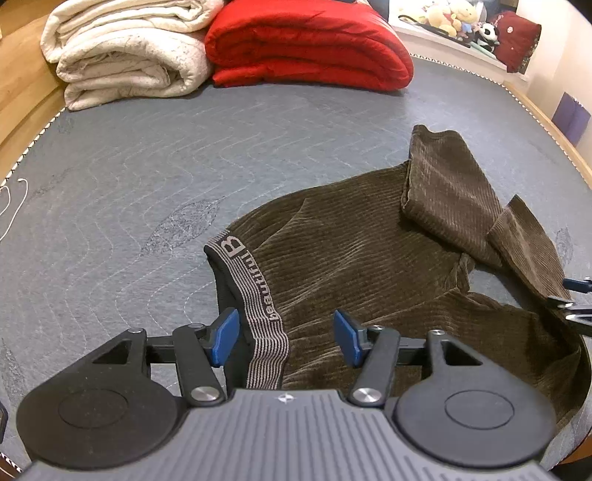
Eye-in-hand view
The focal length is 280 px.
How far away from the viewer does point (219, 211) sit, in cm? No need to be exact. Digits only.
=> 41
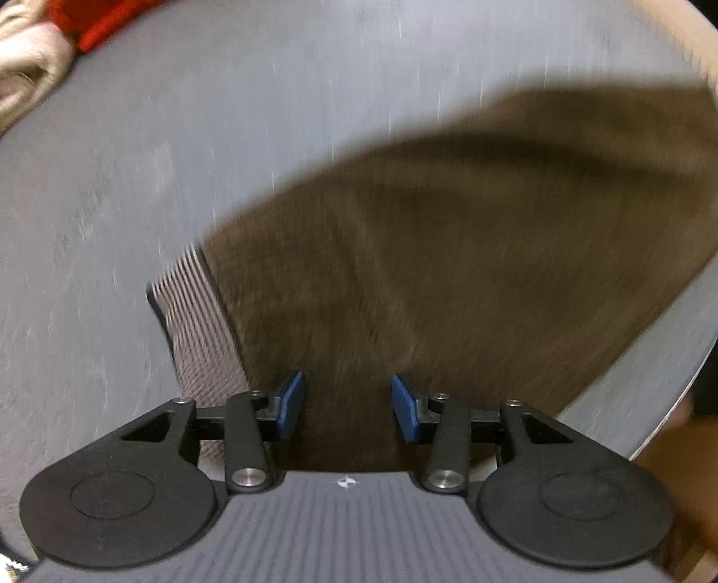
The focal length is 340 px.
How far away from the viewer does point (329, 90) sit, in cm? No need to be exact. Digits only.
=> 28
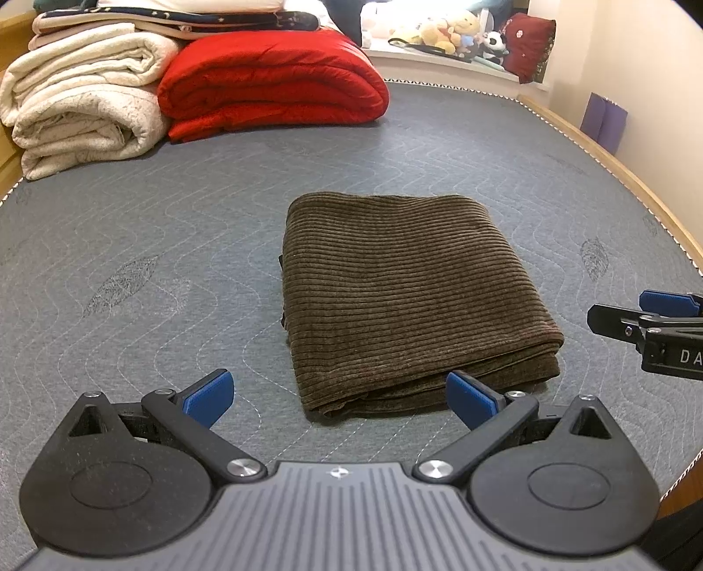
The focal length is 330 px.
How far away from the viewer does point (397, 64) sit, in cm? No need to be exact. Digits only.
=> 114
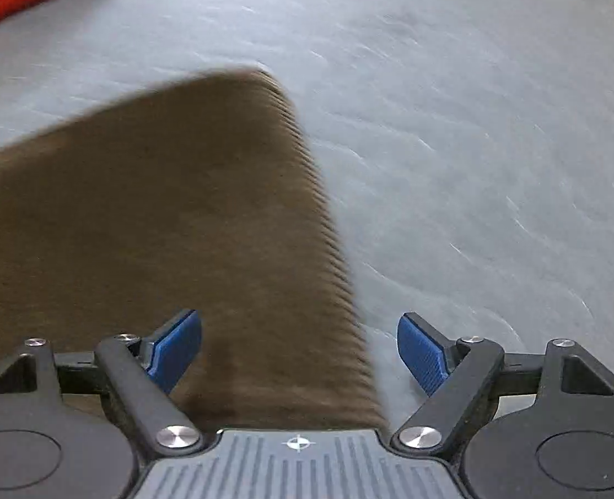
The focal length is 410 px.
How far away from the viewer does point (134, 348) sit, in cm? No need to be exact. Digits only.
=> 9
